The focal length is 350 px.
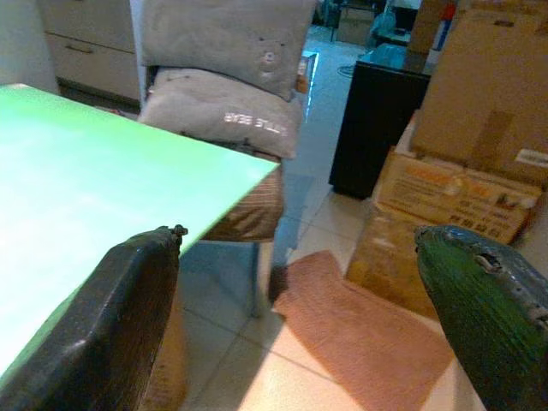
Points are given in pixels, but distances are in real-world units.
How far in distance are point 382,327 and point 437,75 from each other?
25.71 inches

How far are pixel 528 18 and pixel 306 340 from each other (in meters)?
0.85

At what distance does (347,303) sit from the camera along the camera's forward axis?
3.310 feet

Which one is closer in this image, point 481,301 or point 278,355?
point 481,301

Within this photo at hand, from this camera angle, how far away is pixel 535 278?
0.221ft

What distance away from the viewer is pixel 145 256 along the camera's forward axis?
76mm

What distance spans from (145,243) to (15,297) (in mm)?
289

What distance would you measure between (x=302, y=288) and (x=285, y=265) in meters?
0.10

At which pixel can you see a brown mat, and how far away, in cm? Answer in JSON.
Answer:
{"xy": [360, 317], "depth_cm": 97.2}

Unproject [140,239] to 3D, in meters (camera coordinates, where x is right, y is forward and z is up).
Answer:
(-0.032, 0.084, -0.009)

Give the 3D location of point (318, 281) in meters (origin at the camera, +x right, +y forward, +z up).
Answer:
(0.138, 1.073, -0.240)

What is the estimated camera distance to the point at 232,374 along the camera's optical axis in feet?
2.73

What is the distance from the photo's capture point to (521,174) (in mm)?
768

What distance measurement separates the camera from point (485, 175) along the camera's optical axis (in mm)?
785

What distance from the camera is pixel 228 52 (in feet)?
2.84

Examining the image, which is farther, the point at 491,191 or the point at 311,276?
the point at 311,276

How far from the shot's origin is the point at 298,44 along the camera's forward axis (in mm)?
861

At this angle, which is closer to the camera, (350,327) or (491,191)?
(491,191)
